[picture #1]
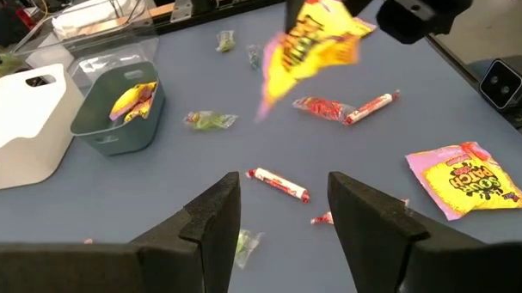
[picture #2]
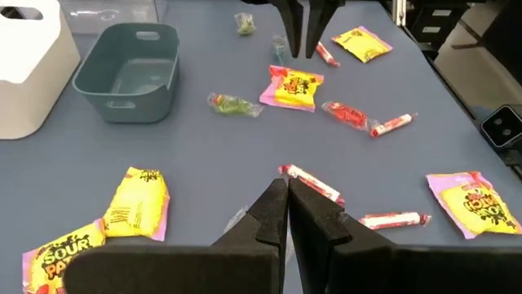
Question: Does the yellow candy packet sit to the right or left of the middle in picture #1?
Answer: right

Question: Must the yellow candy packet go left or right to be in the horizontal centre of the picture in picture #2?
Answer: right

